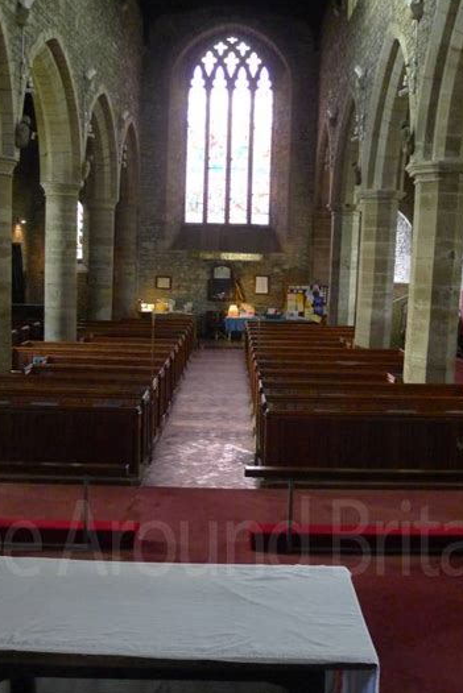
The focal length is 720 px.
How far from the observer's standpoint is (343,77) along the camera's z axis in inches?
668

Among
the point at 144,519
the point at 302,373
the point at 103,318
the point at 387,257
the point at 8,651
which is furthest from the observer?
the point at 103,318

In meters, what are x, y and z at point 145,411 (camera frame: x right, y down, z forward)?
(-0.90, 0.68, 7.60)

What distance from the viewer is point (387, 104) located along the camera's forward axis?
1289 centimetres

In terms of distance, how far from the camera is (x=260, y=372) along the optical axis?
372 inches

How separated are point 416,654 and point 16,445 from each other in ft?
14.4

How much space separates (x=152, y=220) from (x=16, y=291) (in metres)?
4.66

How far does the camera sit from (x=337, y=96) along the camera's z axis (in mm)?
17966

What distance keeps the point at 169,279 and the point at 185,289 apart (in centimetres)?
57

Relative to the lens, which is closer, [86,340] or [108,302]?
[86,340]

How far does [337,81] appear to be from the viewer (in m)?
18.0

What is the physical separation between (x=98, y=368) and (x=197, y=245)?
45.2ft

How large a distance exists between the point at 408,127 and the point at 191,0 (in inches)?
523

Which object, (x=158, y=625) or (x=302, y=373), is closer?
(x=158, y=625)

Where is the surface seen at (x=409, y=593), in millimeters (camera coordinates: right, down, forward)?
(1100, 1525, 4541)

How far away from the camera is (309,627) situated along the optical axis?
2422 millimetres

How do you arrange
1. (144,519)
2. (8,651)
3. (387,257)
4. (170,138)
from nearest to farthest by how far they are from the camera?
(8,651)
(144,519)
(387,257)
(170,138)

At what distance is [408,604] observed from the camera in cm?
441

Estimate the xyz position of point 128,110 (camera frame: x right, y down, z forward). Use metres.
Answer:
(-2.83, -6.52, 19.61)

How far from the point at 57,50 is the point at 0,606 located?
1150 cm

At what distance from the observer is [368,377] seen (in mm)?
9522

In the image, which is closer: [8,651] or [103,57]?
[8,651]

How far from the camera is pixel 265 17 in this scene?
70.4ft
